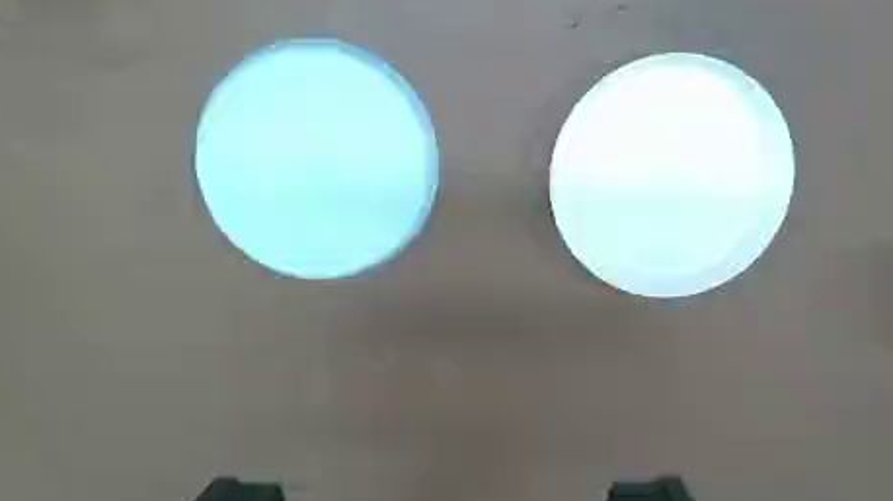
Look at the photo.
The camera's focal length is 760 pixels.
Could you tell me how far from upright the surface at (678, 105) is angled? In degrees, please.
71 degrees
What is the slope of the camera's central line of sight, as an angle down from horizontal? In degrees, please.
75 degrees
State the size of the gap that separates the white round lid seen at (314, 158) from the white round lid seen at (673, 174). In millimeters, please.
84mm
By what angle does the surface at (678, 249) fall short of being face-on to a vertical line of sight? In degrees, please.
12 degrees
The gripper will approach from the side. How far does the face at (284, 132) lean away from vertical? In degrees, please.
86 degrees
